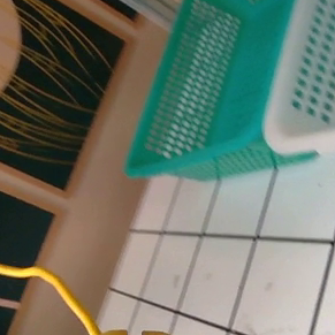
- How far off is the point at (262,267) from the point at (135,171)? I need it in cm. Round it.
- 19 cm
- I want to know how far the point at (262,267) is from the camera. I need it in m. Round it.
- 0.46 m
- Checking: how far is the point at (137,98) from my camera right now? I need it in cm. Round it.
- 86 cm
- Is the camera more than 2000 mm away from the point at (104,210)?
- no
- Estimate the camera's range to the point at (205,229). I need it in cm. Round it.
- 58 cm
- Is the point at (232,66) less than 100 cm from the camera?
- yes
